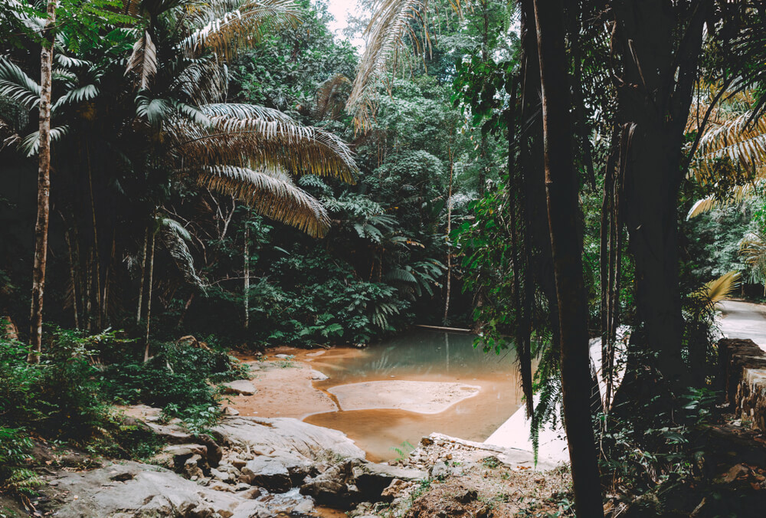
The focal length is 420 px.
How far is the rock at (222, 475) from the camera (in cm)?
446.5
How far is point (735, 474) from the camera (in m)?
2.076
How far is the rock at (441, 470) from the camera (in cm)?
407.8
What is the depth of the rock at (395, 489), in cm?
402.3
